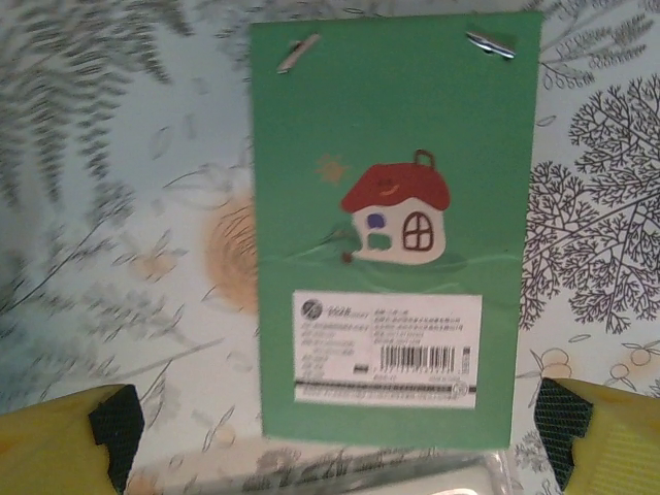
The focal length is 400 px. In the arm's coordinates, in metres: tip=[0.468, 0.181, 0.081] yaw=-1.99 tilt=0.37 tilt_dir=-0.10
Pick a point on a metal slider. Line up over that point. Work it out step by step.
Metal slider: pixel (487, 43)
Where the gripper would land: (352, 337)
Offset right in the image ~ 0.043 m
Offset up in the image ~ 0.093 m
Image right, in the arm's axes = (cos(yaw), sin(yaw)) = (cos(-1.99), sin(-1.99)) = (-0.407, -0.913)
Image up, in the arm's axes = (-sin(yaw), cos(yaw)) = (0.913, -0.407)
Move = offset right * image right + offset up * image up = 0.043 * (-0.407, -0.913) + 0.093 * (0.913, -0.407) = (0.067, -0.077) m
Target = tip + move = (0.468, 0.181) + (0.067, -0.077) = (0.535, 0.104) m
Length of the move = sqrt(0.067**2 + (-0.077)**2) = 0.102 m
Already lined up (within 0.02 m)? 0.102 >= 0.02, so no
